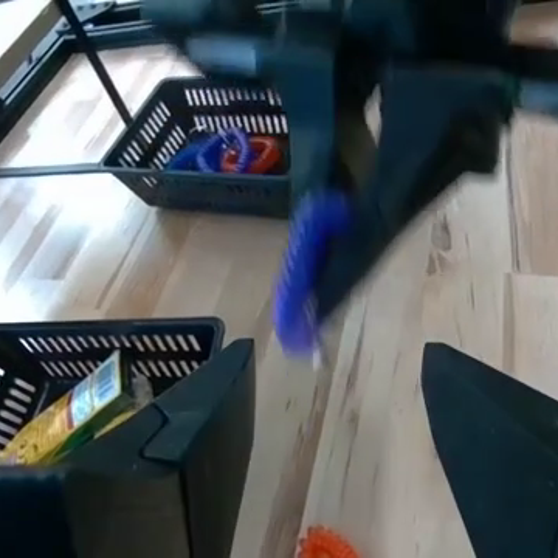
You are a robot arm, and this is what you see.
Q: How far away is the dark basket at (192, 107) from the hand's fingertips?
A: Roughly 369mm.
